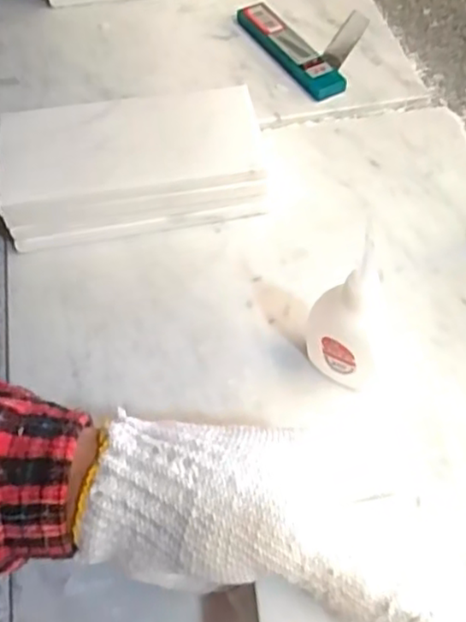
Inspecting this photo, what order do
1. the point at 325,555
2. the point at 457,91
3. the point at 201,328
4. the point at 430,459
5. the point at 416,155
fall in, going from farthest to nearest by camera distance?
the point at 457,91
the point at 416,155
the point at 201,328
the point at 430,459
the point at 325,555

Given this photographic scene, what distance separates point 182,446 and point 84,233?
0.19 m

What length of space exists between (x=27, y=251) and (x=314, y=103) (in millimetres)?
218

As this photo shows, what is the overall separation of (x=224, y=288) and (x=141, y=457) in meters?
0.15

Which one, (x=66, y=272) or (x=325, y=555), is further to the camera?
(x=66, y=272)

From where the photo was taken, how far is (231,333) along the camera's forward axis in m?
0.36

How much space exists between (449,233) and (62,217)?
0.749 ft

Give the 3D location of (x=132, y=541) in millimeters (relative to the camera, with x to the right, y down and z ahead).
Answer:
(-35, 81, 243)

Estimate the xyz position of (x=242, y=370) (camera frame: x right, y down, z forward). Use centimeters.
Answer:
(0.5, 3.1, 35.0)

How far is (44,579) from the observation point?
0.30 meters

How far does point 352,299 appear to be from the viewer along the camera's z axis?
291mm

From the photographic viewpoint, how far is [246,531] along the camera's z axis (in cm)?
22.6

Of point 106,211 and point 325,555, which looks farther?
point 106,211

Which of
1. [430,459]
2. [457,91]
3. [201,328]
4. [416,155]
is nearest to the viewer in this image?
[430,459]

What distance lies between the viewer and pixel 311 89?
0.46 metres

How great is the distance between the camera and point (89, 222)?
38.5 cm

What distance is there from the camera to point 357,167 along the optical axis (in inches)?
16.88

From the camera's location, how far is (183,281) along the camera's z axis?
0.38m

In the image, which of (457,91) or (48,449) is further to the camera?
(457,91)

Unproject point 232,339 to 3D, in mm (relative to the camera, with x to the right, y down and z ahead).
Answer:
(0, 15, 361)

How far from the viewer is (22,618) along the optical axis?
29.1cm

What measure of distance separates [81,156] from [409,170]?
8.14 inches

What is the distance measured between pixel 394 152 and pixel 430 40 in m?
0.14
